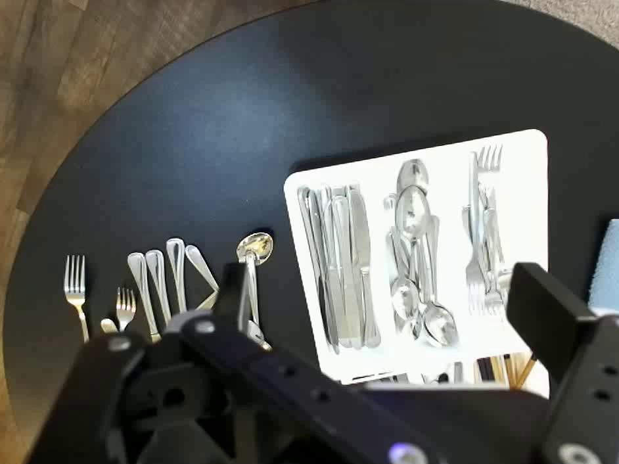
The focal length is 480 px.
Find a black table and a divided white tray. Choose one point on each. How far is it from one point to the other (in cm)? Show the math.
Black table: at (184, 165), depth ≈ 57.9 cm
Divided white tray: at (519, 196), depth ≈ 57.6 cm
Difference in the image plane ≈ 40.2 cm
Depth difference = 57.9 - 57.6 = 0.3 cm
Distance = √(difference in the image plane² + depth difference²) = √(40.2² + 0.3²) = 40.2 cm
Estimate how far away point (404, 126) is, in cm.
56.0
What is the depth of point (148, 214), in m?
0.60
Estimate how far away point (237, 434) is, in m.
0.10
